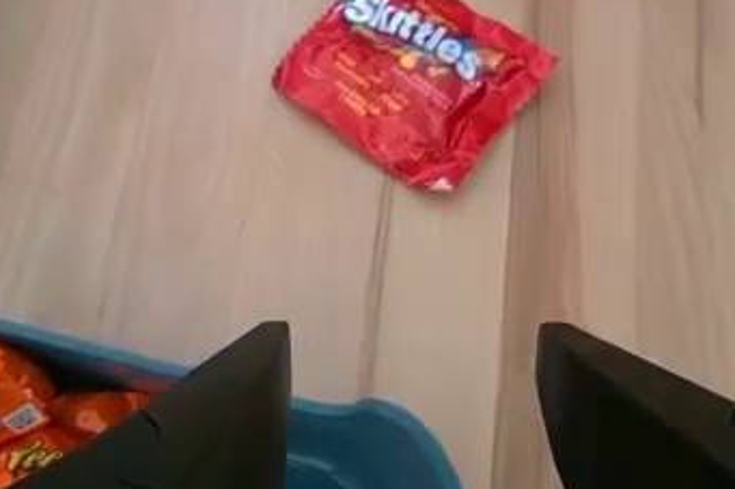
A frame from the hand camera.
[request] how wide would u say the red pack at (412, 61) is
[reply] 83 millimetres
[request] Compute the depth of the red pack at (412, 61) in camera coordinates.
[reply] 261 millimetres
